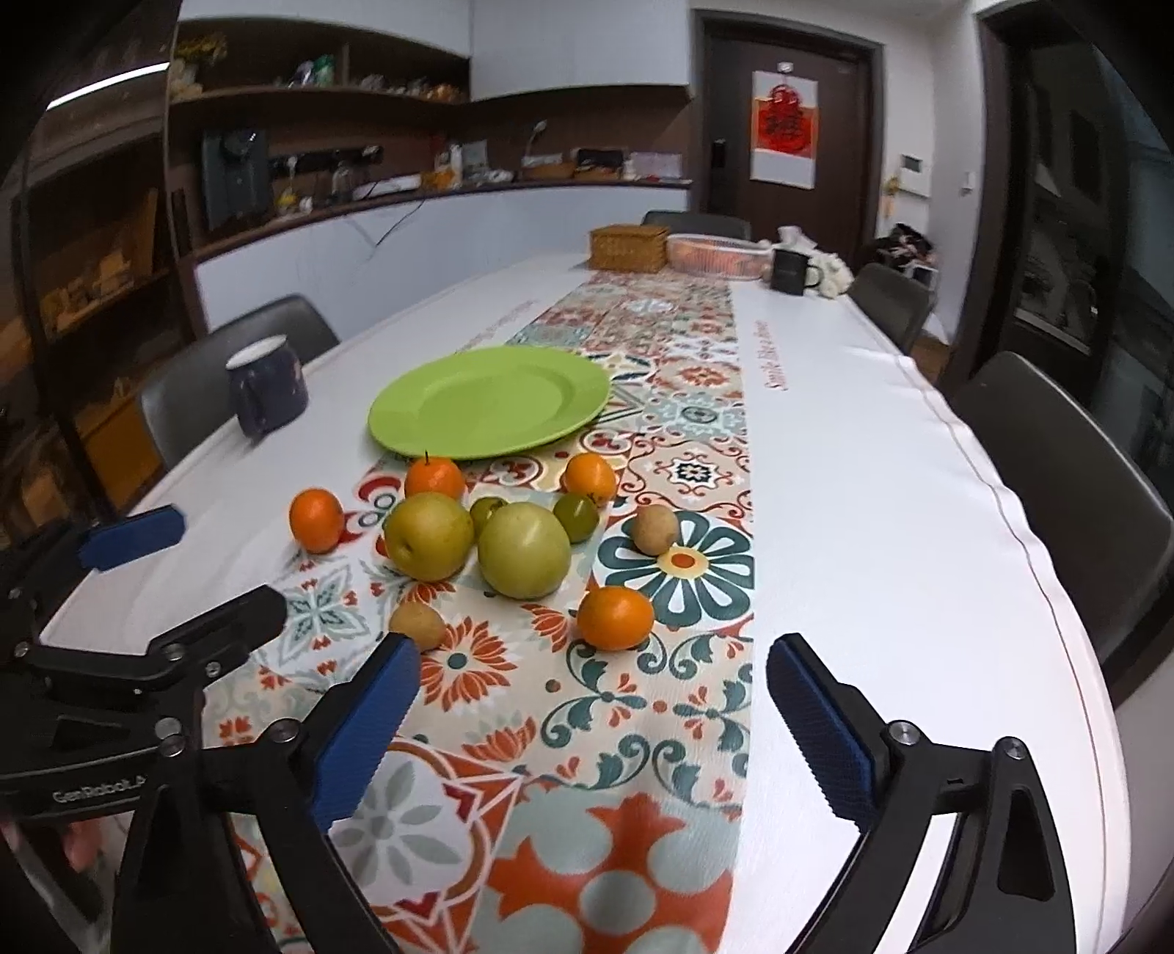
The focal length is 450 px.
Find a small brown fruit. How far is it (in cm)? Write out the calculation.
Pixel: (654, 531)
Edges: (655, 504), (655, 555)
Span in pixels = 555 - 504 = 51 px
True span ≈ 2.9 cm
Depth = focal length × true span / span in pixels = 450 × 2.9 / 51 = 25.6 cm
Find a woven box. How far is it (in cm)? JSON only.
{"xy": [617, 246], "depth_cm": 91.2}
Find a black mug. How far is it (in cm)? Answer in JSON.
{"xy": [266, 385], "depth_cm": 37.3}
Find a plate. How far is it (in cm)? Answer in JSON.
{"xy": [486, 402], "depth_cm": 41.2}
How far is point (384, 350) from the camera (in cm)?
57.5
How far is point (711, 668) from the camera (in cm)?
20.7
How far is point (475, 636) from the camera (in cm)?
22.3
